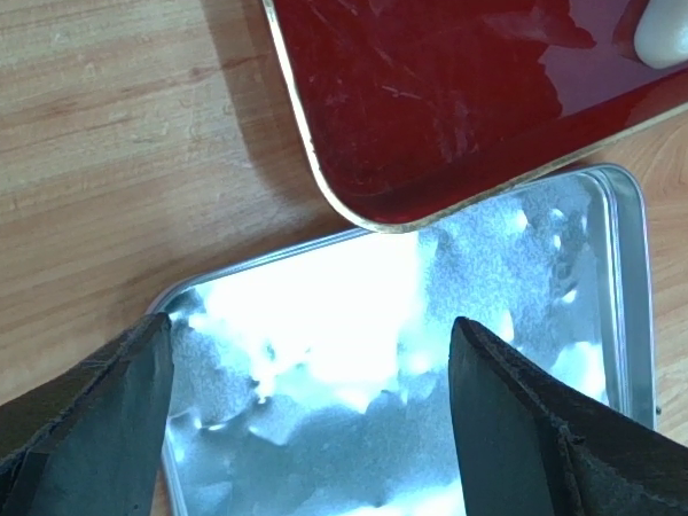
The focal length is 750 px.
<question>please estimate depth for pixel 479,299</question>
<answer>roughly 0.26 m</answer>
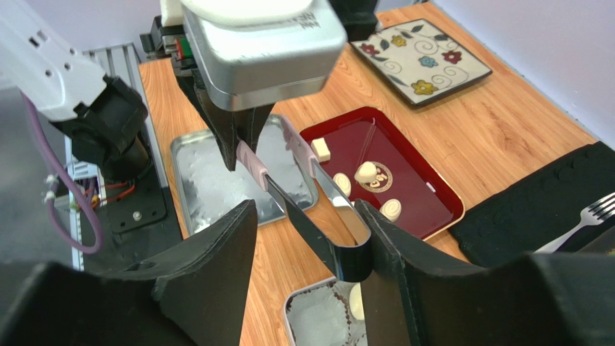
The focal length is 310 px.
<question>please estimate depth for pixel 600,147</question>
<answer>roughly 0.52 m</answer>
